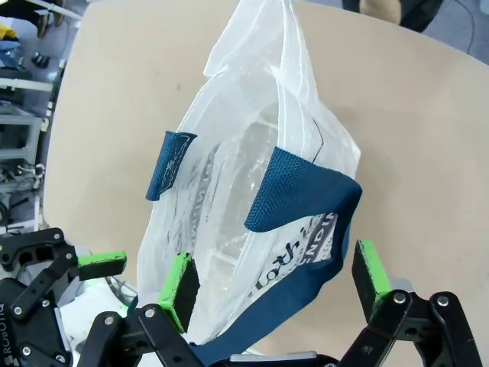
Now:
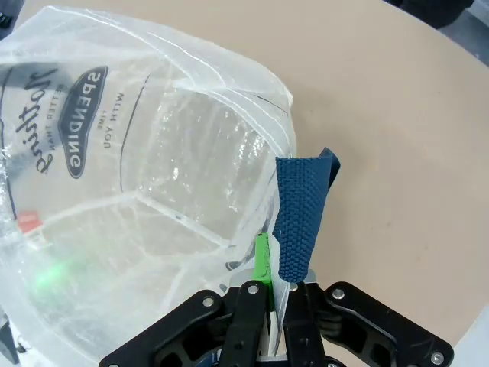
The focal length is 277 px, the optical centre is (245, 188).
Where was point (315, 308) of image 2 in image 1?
on the gripper
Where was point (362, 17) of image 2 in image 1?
[423, 66]
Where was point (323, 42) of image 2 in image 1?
[393, 95]
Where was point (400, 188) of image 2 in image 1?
[466, 224]
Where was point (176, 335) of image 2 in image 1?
on the gripper
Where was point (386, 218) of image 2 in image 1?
[454, 252]
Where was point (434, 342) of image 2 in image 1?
on the gripper
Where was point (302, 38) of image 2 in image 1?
[374, 92]
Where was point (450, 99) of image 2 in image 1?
out of view
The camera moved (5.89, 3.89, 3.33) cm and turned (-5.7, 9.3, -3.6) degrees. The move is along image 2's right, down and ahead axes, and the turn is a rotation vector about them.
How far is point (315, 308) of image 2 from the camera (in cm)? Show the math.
In image 1: it moves with the camera, so can't triangulate
Estimated depth ~ 9.5 cm
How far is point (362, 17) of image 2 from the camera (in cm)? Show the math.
In image 1: (423, 66)
Lens distortion: too large to triangulate
Estimated depth ~ 31.0 cm
